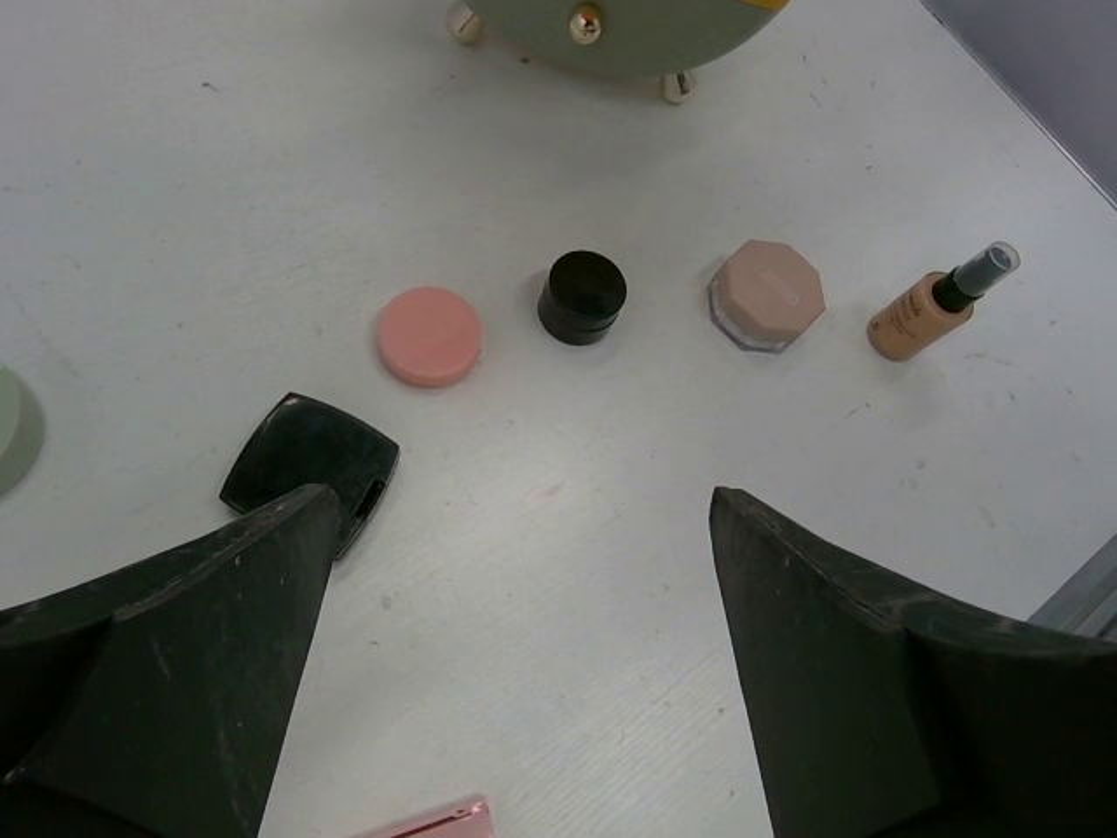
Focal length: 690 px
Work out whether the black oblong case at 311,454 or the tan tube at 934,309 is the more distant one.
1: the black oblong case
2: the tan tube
2
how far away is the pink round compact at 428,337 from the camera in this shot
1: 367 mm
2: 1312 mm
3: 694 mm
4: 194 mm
1
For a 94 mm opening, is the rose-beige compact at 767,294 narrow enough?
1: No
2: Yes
2
